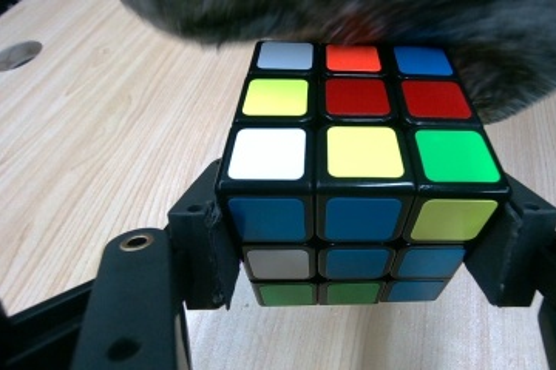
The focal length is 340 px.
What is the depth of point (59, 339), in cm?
6.1
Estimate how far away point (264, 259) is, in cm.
9.0
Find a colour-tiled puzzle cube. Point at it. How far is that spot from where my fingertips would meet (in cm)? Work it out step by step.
Where the fingertips would meet: pixel (355, 191), depth: about 11.2 cm
Colour-tiled puzzle cube: pixel (363, 185), depth: about 7.2 cm
Ahead = object depth - fingertip depth = 7.2 - 11.2 = -4.0 cm
Right of the fingertips: about -0.2 cm
Down from the fingertips: about -0.2 cm
Straight-line distance = sqrt(ahead^2 + right^2 + down^2) = sqrt((-4.0)^2 + (-0.2)^2 + (-0.2)^2) = 4.0 cm
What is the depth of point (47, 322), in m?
0.06
